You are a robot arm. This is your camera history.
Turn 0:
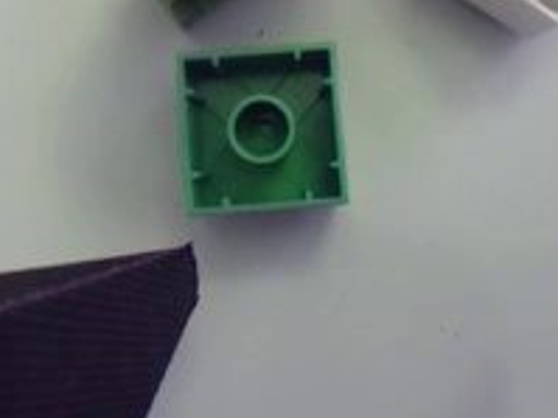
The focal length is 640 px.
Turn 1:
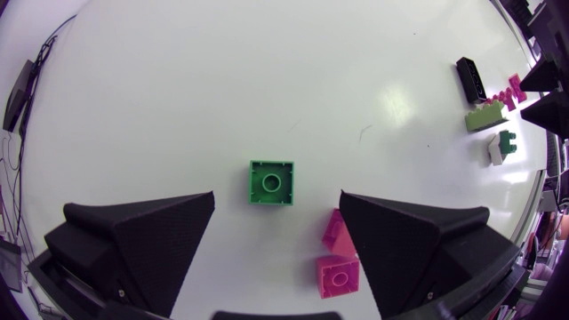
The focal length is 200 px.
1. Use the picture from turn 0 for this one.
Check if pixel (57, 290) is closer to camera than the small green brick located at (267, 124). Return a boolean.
true
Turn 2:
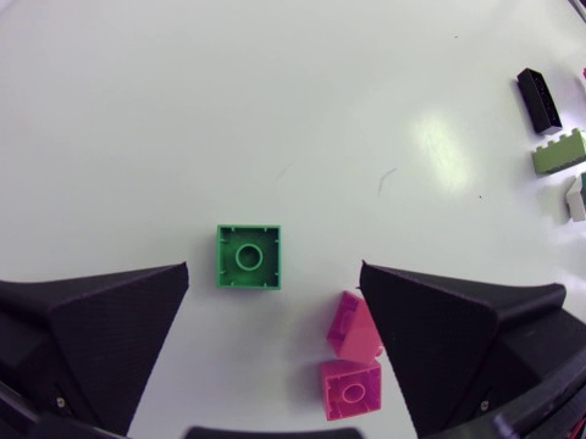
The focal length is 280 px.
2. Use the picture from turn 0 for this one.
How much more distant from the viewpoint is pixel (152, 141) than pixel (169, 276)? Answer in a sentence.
The distance from the camera to pixel (152, 141) minus the distance to pixel (169, 276) comes out to 3.4 centimetres.
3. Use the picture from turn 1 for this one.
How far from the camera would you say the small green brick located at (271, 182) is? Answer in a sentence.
The z-distance from the camera to the small green brick located at (271, 182) is 14.5 centimetres.
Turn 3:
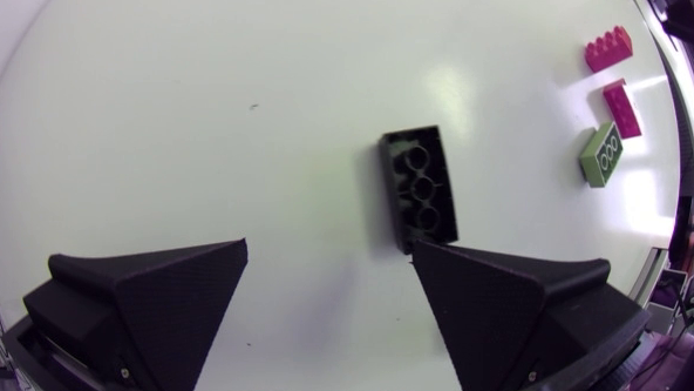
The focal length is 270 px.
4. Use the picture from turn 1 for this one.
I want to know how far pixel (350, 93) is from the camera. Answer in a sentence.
As far as I can tell, pixel (350, 93) is 17.6 centimetres from the camera.
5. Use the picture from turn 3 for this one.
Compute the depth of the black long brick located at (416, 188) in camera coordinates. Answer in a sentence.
Along the camera's viewing axis, the black long brick located at (416, 188) is 13.6 centimetres out.
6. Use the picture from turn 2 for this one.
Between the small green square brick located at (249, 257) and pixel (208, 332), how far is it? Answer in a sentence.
The small green square brick located at (249, 257) lies at a distance from pixel (208, 332) of about 5.5 centimetres.
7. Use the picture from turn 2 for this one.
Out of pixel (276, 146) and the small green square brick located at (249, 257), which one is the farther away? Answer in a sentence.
As for pixel (276, 146) and the small green square brick located at (249, 257), the farther away is pixel (276, 146).
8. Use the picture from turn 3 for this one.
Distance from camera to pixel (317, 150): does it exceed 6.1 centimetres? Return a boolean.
true
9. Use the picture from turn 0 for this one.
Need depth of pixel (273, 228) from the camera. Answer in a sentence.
Pixel (273, 228) appears at a camera distance of 14.5 centimetres.
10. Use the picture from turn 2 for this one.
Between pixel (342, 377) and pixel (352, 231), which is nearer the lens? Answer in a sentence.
Looking at pixel (352, 231) and pixel (342, 377), the camera sits closer to pixel (342, 377).
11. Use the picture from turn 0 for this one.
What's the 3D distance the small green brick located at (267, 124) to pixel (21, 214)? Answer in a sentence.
The real-world distance between the small green brick located at (267, 124) and pixel (21, 214) is approximately 6.7 centimetres.
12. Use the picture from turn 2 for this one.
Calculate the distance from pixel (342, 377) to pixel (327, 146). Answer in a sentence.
Pixel (342, 377) and pixel (327, 146) sit about 13.4 centimetres from each other.
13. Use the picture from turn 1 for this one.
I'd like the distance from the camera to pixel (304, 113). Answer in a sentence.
Seen from the camera, pixel (304, 113) lies at a depth of 17.2 centimetres.
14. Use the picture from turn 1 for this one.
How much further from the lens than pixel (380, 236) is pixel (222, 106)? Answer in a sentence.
Measured from the camera, pixel (222, 106) sits behind pixel (380, 236) by 10.7 centimetres.
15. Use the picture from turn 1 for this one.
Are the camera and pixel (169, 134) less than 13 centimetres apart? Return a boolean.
false
